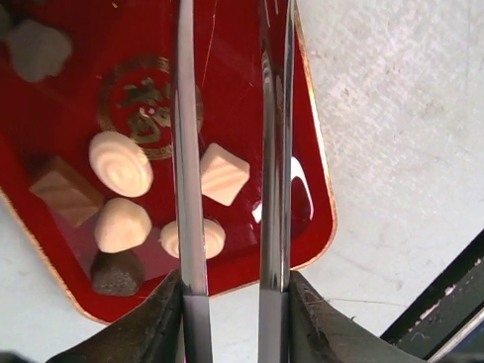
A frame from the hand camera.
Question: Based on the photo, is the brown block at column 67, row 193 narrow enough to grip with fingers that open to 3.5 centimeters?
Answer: yes

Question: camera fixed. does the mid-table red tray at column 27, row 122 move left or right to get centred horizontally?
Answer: right

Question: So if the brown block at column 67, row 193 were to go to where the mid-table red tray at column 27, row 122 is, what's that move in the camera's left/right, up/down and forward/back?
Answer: left by 1.7 centimeters; up by 3.6 centimeters; back by 0.9 centimeters

